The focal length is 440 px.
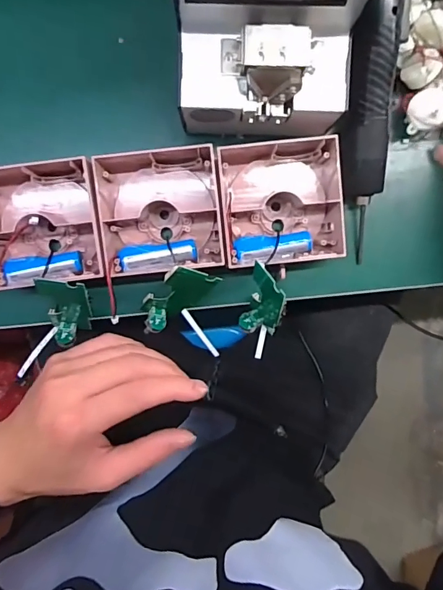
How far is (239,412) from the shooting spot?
22.11 inches

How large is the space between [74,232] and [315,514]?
43.8 cm

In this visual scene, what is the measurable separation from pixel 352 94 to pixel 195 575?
36.8 cm

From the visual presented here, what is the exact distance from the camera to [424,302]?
115.4 cm

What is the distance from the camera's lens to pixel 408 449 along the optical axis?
118.4cm

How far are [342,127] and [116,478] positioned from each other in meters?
0.328

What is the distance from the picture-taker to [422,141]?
41.0cm

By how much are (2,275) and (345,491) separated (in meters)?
1.117

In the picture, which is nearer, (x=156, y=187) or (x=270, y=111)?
(x=270, y=111)

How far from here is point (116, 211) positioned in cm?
40.0

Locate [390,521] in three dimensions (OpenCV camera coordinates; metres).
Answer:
(0.448, 0.601, 1.169)

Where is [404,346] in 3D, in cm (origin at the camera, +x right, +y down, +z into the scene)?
(49.2, 13.7, 118.4)

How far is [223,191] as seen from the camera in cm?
36.3

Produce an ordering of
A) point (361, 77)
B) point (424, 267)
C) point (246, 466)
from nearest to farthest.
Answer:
point (361, 77) < point (424, 267) < point (246, 466)

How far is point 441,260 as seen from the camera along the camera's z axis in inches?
16.46

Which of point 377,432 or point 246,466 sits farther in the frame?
point 377,432

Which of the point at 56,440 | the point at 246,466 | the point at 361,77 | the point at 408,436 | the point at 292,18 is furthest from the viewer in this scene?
the point at 408,436

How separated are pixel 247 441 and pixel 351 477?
789 millimetres

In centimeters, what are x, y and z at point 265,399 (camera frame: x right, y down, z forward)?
(5.7, 13.4, 56.6)

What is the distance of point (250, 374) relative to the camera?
22.41 inches

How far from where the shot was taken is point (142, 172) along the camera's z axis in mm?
400

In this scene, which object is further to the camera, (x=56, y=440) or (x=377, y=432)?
(x=377, y=432)

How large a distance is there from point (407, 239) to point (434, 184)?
0.056m
